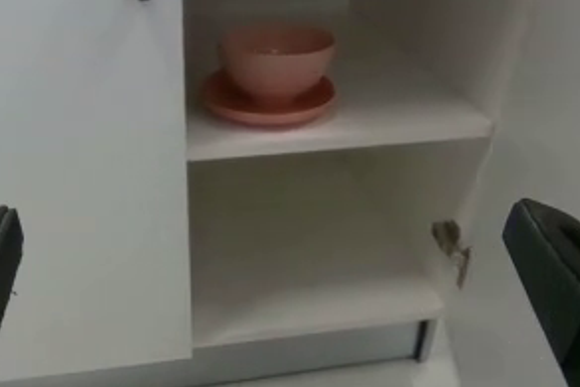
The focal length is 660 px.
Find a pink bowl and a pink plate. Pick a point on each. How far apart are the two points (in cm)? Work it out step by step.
Pink bowl: at (290, 66), depth ≈ 77.6 cm
Pink plate: at (229, 104), depth ≈ 80.2 cm
Gap across the image ≈ 8.2 cm
Depth gap = 80.2 - 77.6 = 2.6 cm
Straight-line distance = √(gap across the image² + depth gap²) = √(8.2² + 2.6²) = 8.6 cm
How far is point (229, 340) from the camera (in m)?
0.923
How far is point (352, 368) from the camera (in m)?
1.025
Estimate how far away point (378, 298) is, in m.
0.976
